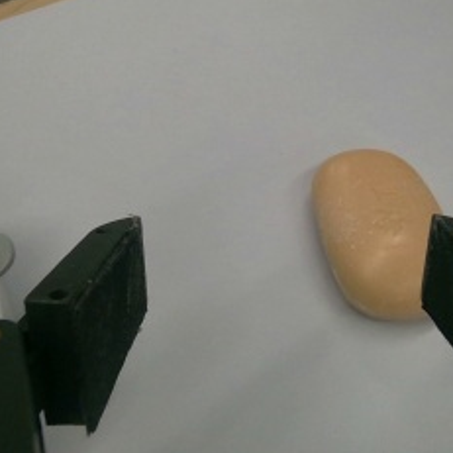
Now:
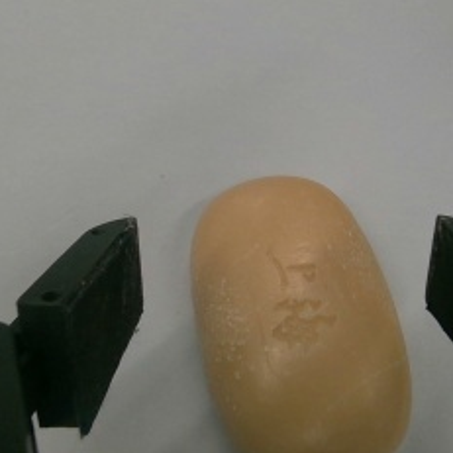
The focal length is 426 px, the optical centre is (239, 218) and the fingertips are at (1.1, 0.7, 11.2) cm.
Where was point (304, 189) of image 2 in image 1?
[385, 157]
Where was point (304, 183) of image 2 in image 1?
[384, 154]
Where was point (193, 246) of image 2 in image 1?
[309, 202]
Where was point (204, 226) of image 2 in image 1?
[316, 186]
